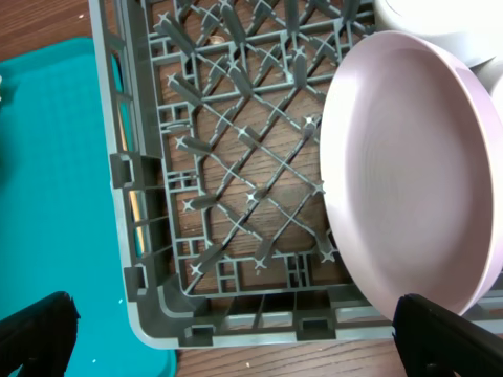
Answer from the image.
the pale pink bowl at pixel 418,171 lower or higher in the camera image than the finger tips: higher
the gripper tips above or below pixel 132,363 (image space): above
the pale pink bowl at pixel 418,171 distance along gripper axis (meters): 0.130
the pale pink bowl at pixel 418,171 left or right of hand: right
